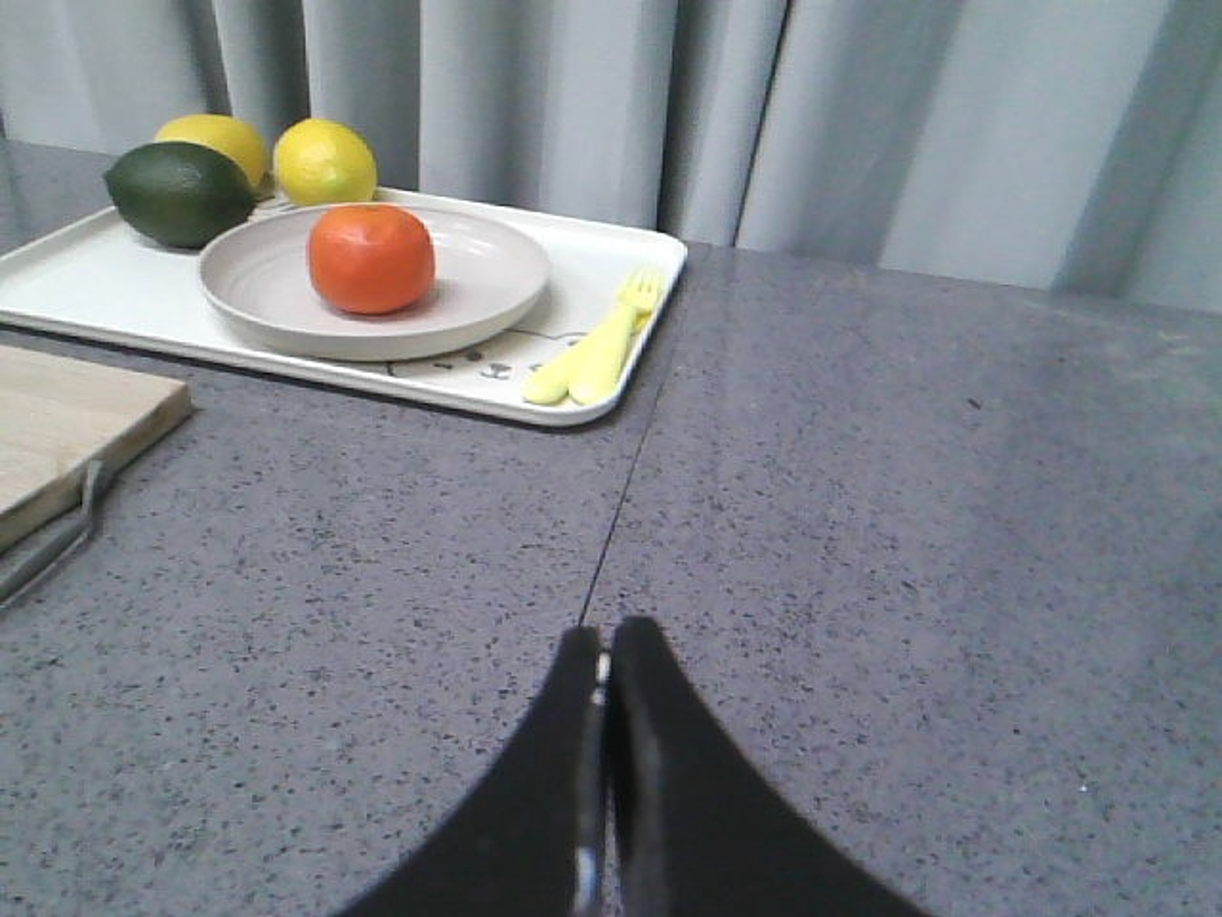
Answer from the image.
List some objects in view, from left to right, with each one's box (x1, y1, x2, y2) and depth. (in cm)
1. white tray: [0, 189, 687, 426]; 56.5 cm
2. wooden cutting board: [0, 346, 193, 550]; 41.0 cm
3. yellow lemon: [155, 113, 269, 187]; 65.5 cm
4. white plate: [199, 206, 550, 361]; 57.4 cm
5. yellow lemon: [273, 118, 378, 204]; 62.8 cm

